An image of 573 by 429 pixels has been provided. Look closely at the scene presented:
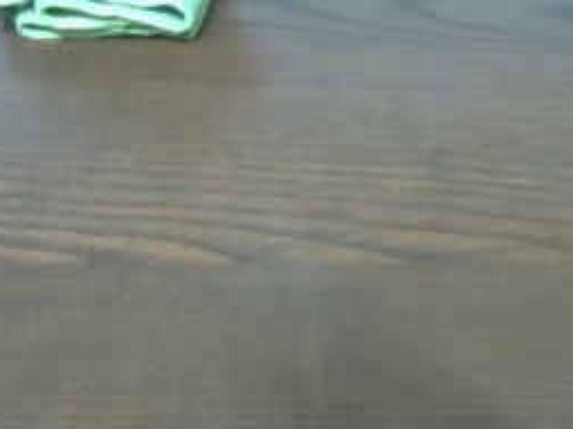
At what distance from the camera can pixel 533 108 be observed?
0.406 meters

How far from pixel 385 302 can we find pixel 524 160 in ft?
0.412

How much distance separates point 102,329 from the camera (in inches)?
11.81

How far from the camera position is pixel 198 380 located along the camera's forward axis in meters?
0.277

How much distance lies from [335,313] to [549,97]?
0.681 ft

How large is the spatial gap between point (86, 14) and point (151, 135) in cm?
11.2

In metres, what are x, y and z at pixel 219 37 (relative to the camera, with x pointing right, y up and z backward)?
(-0.038, 0.107, -0.474)

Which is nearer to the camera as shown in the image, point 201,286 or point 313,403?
point 313,403

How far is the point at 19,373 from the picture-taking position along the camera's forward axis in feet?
0.937

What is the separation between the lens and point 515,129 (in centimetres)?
39.1

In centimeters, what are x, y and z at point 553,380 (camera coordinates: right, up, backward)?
(10.2, -6.4, -26.4)

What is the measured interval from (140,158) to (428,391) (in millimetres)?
192

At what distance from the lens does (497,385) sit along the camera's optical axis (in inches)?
10.41

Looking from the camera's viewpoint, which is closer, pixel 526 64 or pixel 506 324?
pixel 506 324

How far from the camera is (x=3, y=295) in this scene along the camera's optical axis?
1.041 ft

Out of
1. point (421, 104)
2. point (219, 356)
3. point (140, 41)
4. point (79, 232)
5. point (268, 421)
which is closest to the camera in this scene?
point (268, 421)

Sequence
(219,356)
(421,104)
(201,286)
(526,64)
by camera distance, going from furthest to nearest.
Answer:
1. (526,64)
2. (421,104)
3. (201,286)
4. (219,356)

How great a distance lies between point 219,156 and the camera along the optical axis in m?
0.382

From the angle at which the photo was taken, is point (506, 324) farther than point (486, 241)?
No

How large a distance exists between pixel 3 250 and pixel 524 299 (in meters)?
0.221

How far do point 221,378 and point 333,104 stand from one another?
0.190 metres

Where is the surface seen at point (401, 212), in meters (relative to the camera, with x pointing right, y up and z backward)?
(0.054, 0.001, -0.343)

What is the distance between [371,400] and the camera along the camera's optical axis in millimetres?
264
